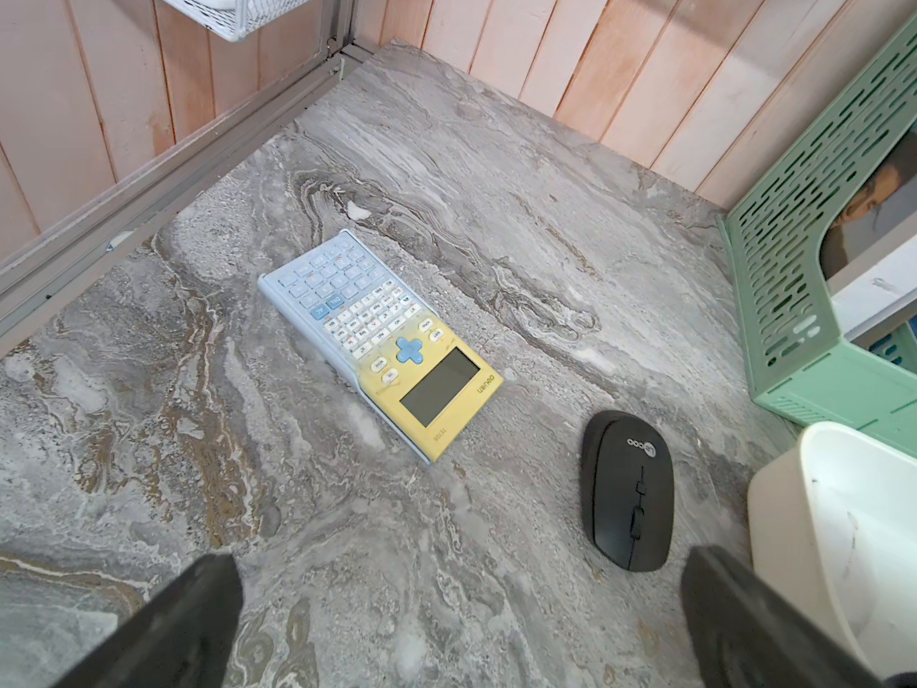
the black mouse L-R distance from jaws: right 4.1 in
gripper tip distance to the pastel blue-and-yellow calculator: 8.7 in
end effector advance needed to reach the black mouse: 6.5 in
